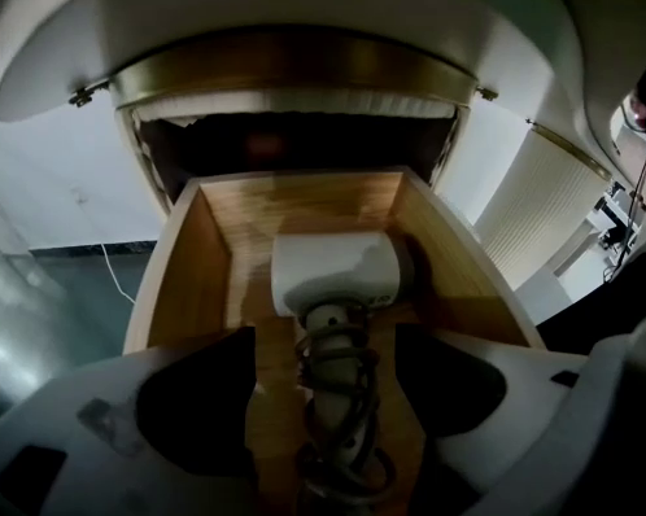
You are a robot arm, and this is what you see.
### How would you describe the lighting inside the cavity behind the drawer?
Very dark and heavily shadowed.

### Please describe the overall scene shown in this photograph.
The photograph shows an open wooden drawer containing a hair dryer with its cord coiled around the handle. Parts of a gripper extend into the lower part of the view on both sides. Pale cabinetry, a wall and a greyish floor are visible around the drawer.

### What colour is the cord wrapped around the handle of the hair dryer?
The cord is dark, appearing black.

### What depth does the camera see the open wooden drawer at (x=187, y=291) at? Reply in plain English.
Maybe 4.7 inches.

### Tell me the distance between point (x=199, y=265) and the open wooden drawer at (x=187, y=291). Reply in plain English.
It's about 1.1 inches.

